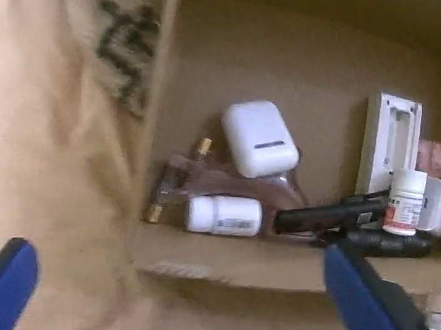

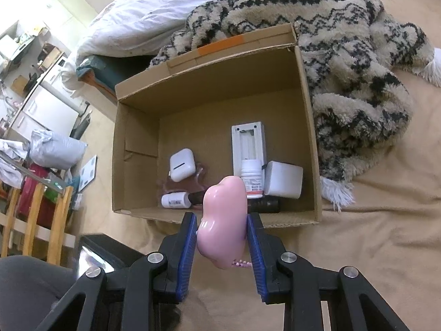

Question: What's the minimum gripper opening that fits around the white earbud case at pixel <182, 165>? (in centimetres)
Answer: 4.5 centimeters

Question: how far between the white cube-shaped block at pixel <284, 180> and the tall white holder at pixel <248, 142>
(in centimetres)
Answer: 7.9 centimeters

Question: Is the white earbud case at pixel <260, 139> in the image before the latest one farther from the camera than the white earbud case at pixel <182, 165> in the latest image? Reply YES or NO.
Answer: NO

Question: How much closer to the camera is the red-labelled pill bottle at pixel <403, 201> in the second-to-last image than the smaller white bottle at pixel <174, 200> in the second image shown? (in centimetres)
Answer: 8.6 centimeters

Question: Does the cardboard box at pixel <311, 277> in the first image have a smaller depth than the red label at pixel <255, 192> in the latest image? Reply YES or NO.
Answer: YES

